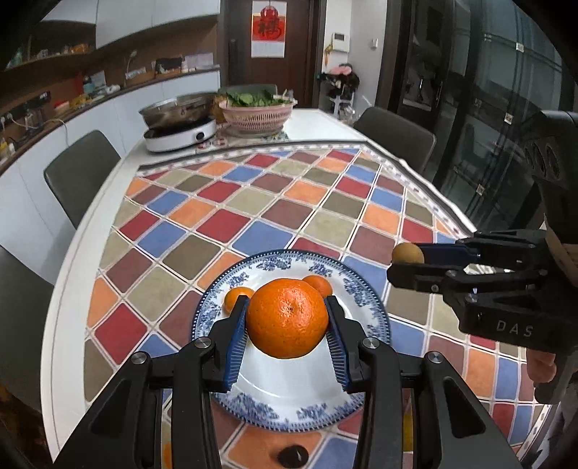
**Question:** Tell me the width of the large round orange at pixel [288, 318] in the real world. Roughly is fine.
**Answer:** around 0.04 m

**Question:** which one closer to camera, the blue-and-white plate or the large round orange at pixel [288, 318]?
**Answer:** the large round orange

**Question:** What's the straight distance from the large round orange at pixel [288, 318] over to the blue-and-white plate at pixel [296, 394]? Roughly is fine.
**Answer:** around 0.15 m

